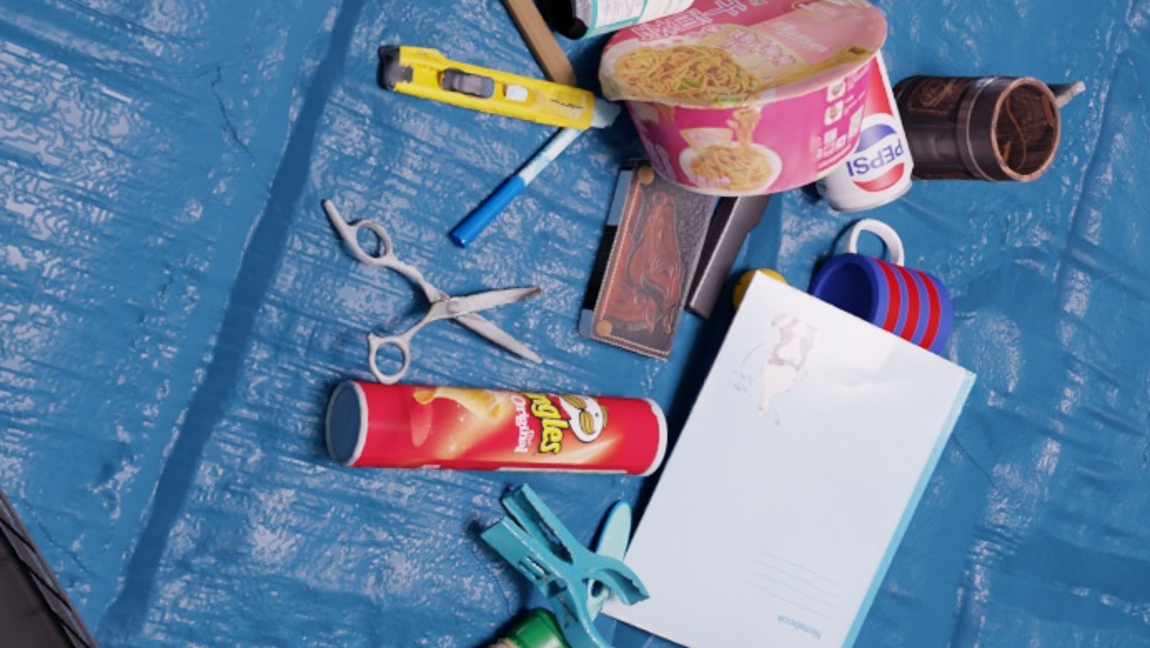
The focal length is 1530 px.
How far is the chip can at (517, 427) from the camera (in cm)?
94.1
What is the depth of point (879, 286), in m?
1.075
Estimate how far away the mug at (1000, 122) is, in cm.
113.0
